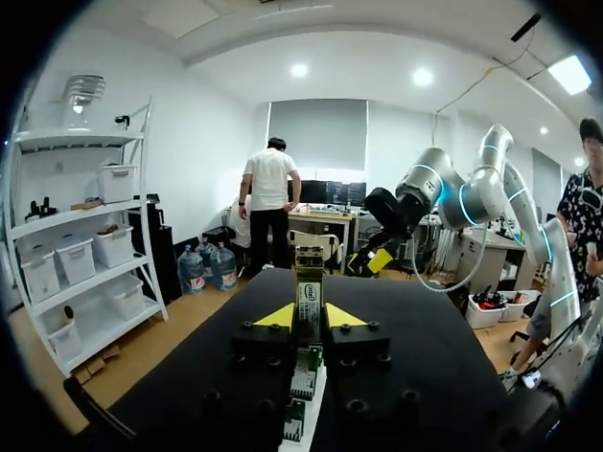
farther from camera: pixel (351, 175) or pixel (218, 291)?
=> Pixel (351, 175)
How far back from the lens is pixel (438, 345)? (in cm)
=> 32 centimeters
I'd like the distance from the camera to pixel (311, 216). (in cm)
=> 245 centimeters
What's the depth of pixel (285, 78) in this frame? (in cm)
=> 220 centimeters
